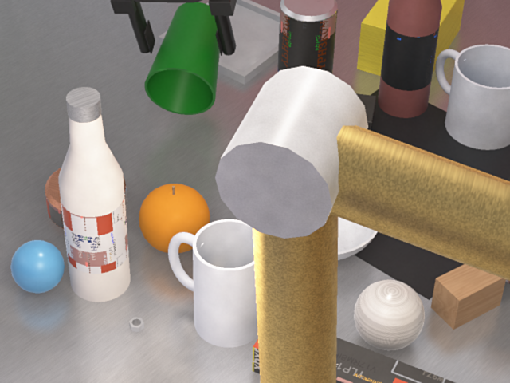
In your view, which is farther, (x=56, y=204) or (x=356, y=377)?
(x=56, y=204)

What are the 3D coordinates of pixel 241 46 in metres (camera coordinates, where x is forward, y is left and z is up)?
(1.505, 0.018, 0.183)

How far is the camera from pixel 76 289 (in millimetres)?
1179

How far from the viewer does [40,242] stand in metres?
1.17

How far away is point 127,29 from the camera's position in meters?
1.53

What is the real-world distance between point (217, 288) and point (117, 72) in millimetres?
465

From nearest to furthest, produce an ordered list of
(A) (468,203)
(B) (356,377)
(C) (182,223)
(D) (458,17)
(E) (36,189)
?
(A) (468,203) → (B) (356,377) → (C) (182,223) → (E) (36,189) → (D) (458,17)

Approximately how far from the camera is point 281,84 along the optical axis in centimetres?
65.6

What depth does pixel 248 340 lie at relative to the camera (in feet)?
3.74

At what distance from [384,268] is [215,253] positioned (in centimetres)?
19.0

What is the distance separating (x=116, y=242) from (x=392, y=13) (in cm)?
42.3

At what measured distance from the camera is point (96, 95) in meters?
1.05

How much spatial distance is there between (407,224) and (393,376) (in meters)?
0.46

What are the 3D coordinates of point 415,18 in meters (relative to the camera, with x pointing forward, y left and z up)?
(1.315, -0.177, 0.190)

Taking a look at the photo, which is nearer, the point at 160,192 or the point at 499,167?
the point at 160,192

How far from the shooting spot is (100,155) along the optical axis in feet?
3.53

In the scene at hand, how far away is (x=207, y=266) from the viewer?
42.26 inches
